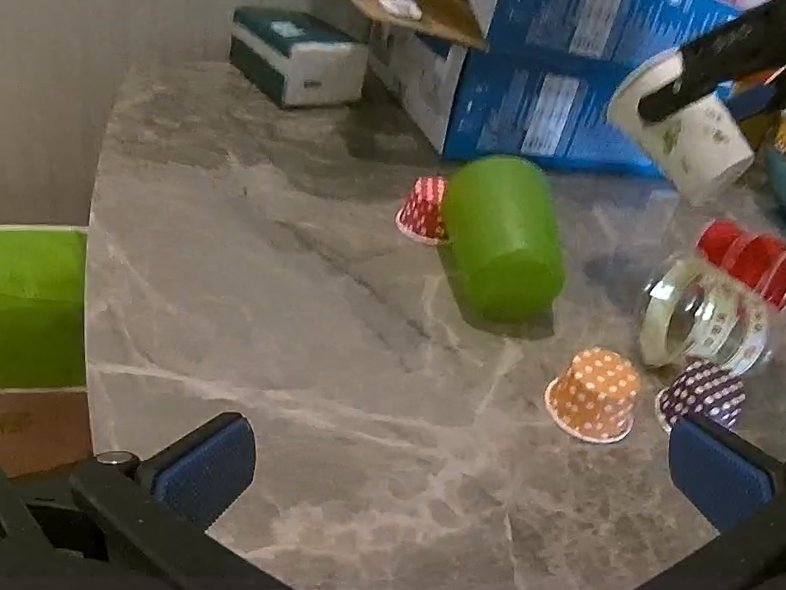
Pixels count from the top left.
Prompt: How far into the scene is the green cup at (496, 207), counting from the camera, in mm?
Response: The range from the camera to the green cup at (496, 207) is 370 millimeters.

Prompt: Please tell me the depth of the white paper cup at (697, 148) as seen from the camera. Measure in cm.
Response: From the viewpoint of this photo, the white paper cup at (697, 148) is 34.5 centimeters away.

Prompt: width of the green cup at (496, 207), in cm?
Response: For the green cup at (496, 207), the width is 6.2 centimeters.

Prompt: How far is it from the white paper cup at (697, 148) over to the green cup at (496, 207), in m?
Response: Going straight from the white paper cup at (697, 148) to the green cup at (496, 207) covers 0.122 meters.

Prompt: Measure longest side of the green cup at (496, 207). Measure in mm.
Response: Tip to tip, the green cup at (496, 207) measures about 101 millimeters.

